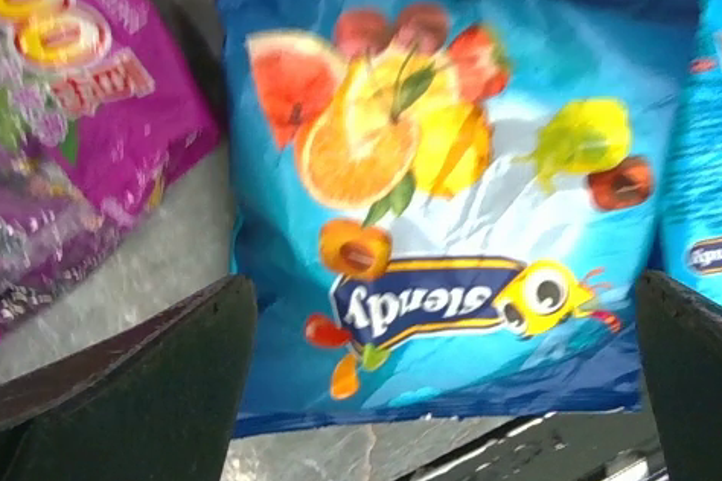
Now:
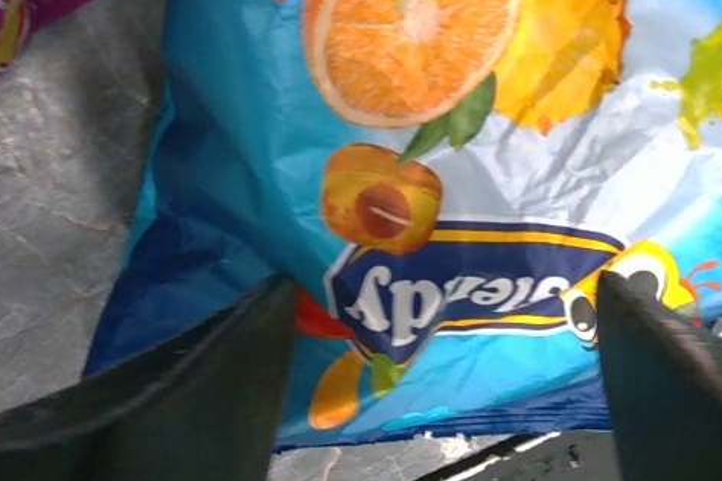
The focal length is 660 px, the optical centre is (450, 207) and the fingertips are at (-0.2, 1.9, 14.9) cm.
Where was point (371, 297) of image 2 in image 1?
[357, 307]
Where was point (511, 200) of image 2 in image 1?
[438, 241]
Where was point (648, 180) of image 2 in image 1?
[526, 218]
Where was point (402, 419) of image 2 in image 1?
[401, 396]
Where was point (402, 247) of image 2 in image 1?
[371, 275]
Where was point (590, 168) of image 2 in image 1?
[485, 215]
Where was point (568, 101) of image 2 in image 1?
[461, 177]
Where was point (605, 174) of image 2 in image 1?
[495, 218]
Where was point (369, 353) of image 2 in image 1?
[360, 346]
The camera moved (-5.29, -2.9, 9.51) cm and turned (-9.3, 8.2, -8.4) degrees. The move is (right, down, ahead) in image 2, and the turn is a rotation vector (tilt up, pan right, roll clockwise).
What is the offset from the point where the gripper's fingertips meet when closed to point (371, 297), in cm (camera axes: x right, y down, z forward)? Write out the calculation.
Same point in image 1: (357, 307)
Lens distortion: small
With the camera's turn undone = (357, 307) rotated by (9.3, -8.2, 8.4) degrees = (253, 179)
Disparity in x = 253 - 371 = -118 px
Pixels from centre = 253 - 450 = -197 px
Depth = (focal length * move right - pixels from centre * move ahead) / disparity = (660 * (-5.29) - (-197) * 9.51) / (-118) = (-3491.4 - (-1873.47)) / (-118) = -1617.93 / (-118) = 13.7 cm
Right of the camera = (x - centre x) * depth / focal length = (371 - 450) * 13.7 / 660 = -1.6 cm
Down from the camera = (y - centre y) * depth / focal length = (297 - 207) * 13.7 / 660 = 1.9 cm
Offset = (right, down, depth) - fingertips = (-1.6, 1.9, 13.7) - (-0.2, 1.9, 14.9) = (-1.4, 0.0, -1.2) cm
Would closing now pinch that exact spot? yes
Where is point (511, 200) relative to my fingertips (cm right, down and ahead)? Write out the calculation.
Same point in image 1: (438, 241)
Lens distortion: small
With the camera's turn undone = (438, 241) rotated by (9.3, -8.2, 8.4) degrees = (345, 124)
Disparity in x = 345 - 511 = -166 px
Pixels from centre = 345 - 450 = -105 px
Depth = (focal length * move right - pixels from centre * move ahead) / disparity = (660 * (-5.29) - (-105) * 9.51) / (-166) = (-3491.4 - (-998.55)) / (-166) = -2492.85 / (-166) = 15.0 cm
Right of the camera = (x - centre x) * depth / focal length = (511 - 450) * 15.0 / 660 = 1.4 cm
Down from the camera = (y - centre y) * depth / focal length = (200 - 207) * 15.0 / 660 = -0.2 cm
Offset = (right, down, depth) - fingertips = (1.4, -0.2, 15.0) - (-0.2, 1.9, 14.9) = (1.6, -2.1, 0.1) cm
Would closing now pinch that exact spot? no
